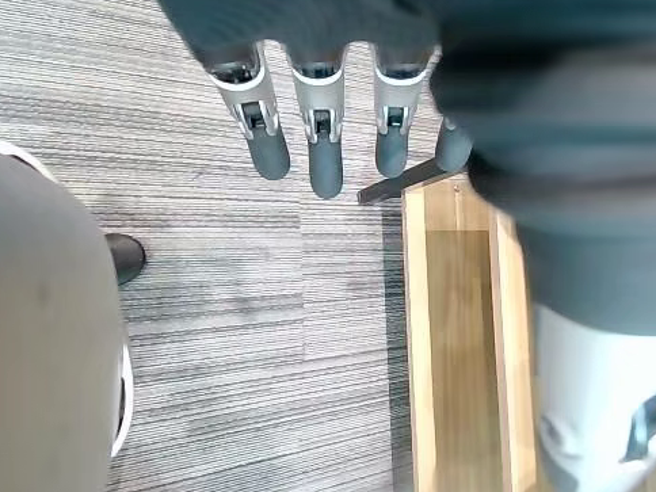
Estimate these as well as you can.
The range from the camera to point column 594, row 480 is 7.1 cm.
The distance from the camera to point column 19, row 454 is 11.5 cm.
The distance between the lens and point column 92, row 176 is 48.7 cm.
